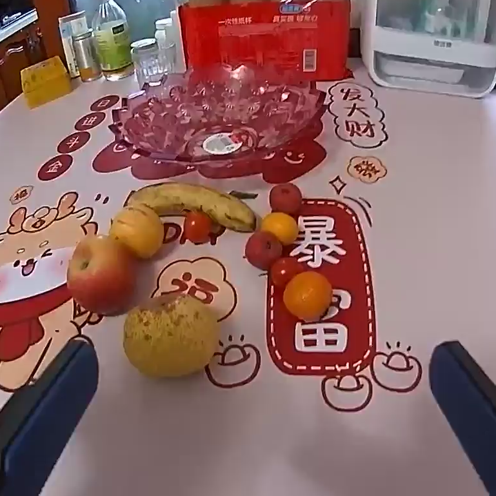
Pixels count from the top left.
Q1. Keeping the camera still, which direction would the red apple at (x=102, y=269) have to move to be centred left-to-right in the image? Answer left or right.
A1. right

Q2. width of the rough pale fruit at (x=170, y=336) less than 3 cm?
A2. no

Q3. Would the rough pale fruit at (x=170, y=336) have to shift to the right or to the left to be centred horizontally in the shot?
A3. right

